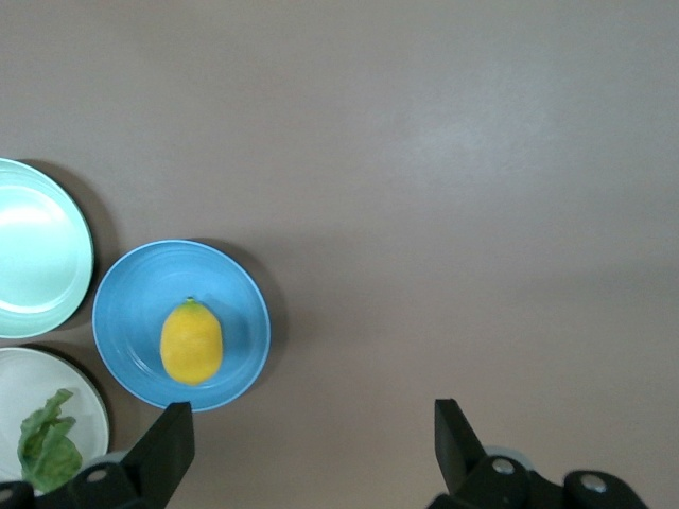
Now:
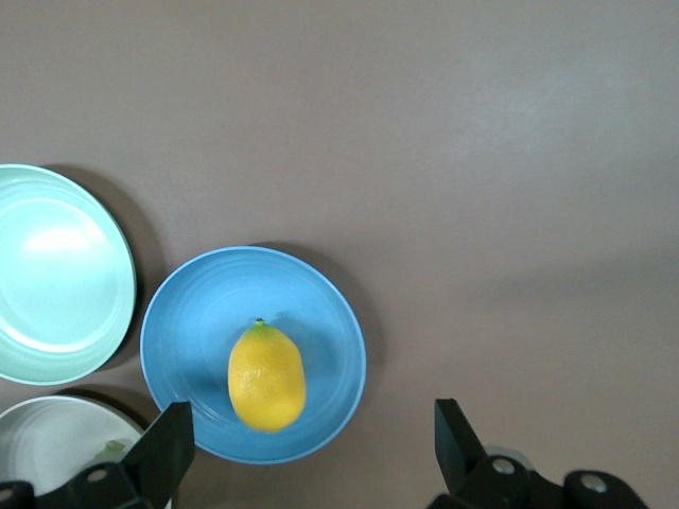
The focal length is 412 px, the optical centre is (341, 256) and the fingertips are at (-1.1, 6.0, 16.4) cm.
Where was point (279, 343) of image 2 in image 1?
[203, 317]
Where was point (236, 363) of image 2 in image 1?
[167, 330]
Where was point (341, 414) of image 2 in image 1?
[248, 376]
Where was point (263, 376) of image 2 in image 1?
[188, 342]
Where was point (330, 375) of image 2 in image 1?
[244, 345]
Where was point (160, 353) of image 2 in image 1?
[108, 319]
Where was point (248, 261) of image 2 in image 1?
[185, 252]
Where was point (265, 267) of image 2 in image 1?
[198, 258]
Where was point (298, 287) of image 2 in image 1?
[224, 275]
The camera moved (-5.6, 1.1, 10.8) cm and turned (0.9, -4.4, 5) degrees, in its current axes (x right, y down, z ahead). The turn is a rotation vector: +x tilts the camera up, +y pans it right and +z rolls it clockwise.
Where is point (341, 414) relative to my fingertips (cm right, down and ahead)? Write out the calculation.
In image 1: (248, 376)
Lens distortion: small
With the camera's turn undone = (248, 376) rotated by (-0.9, 4.4, -5) degrees = (291, 388)
Disparity in x = 291 - 341 = -50 px
Pixels from centre = 291 - 341 = -50 px
Depth = (focal length × move right - pixels from centre × move ahead) / disparity = (412 × (-5.6) - (-50) × 10.8) / (-50) = (-2307.2 - (-540)) / (-50) = -1767.2 / (-50) = 35.3 cm
Right of the camera ≈ -0.1 cm
Down from the camera ≈ 13.7 cm
From the fingertips = (right, down, depth) - fingertips = (-0.1, 13.7, 35.3) - (-1.1, 6.0, 16.4) = (1.0, 7.7, 18.9) cm
If I closed now, would that point be between the fingertips? no
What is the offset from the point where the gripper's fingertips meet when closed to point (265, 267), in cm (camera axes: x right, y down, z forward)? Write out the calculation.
In image 1: (198, 258)
Lens distortion: small
With the camera's turn undone = (198, 258) rotated by (-0.9, 4.4, -5) degrees = (233, 275)
Disparity in x = 233 - 265 = -32 px
Pixels from centre = 233 - 341 = -108 px
Depth = (focal length × move right - pixels from centre × move ahead) / disparity = (412 × (-5.6) - (-108) × 10.8) / (-32) = (-2307.2 - (-1166.4)) / (-32) = -1140.8 / (-32) = 35.6 cm
Right of the camera = (x - centre x) × depth / focal length = (265 - 341) × 35.6 / 412 = -6.6 cm
Down from the camera = (y - centre y) × depth / focal length = (267 - 256) × 35.6 / 412 = 1.0 cm
From the fingertips = (right, down, depth) - fingertips = (-6.6, 1.0, 35.6) - (-1.1, 6.0, 16.4) = (-5.5, -5.0, 19.2) cm
If I closed now, would that point be between the fingertips? no
